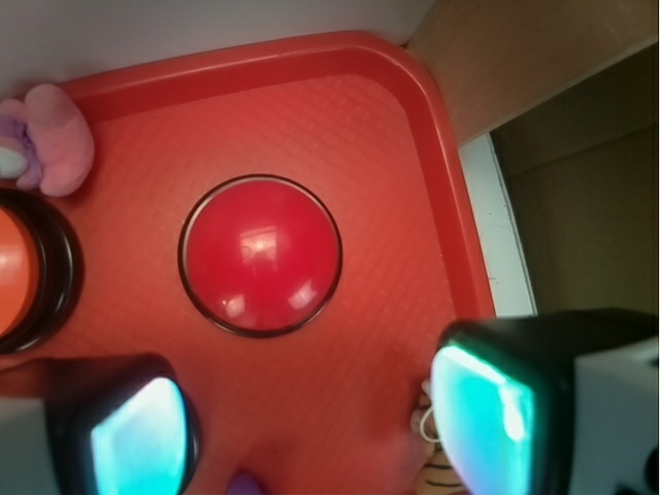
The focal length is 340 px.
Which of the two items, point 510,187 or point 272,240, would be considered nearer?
point 272,240

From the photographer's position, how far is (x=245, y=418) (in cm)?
17.6

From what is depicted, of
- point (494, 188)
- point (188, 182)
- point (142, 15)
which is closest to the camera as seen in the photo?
point (142, 15)

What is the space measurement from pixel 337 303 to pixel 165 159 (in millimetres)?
119

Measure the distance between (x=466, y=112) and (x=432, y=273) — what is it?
0.09 m

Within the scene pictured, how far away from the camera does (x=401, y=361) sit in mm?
193

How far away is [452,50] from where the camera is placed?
16.7 cm

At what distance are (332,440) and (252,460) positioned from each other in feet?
0.15

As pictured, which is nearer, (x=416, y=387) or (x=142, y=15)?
(x=142, y=15)

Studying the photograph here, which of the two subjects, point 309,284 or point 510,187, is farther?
point 510,187

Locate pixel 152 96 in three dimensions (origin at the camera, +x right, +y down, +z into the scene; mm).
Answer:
(-83, -80, 170)

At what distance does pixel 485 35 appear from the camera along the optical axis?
146 millimetres

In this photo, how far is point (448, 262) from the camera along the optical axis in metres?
0.20

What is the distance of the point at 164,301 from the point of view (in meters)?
0.17

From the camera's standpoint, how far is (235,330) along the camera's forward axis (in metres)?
0.16

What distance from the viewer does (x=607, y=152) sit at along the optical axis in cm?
16.6

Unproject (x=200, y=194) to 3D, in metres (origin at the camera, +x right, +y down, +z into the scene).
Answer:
(-0.059, -0.030, 0.176)

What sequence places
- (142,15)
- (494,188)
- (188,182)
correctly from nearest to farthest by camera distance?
1. (142,15)
2. (188,182)
3. (494,188)

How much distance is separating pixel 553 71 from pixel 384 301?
13.2cm

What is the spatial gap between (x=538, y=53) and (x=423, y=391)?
176mm

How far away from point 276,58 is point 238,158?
56 millimetres

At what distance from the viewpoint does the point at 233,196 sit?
15.5 centimetres

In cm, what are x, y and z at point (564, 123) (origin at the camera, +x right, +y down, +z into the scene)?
(14.4, -7.4, 18.4)
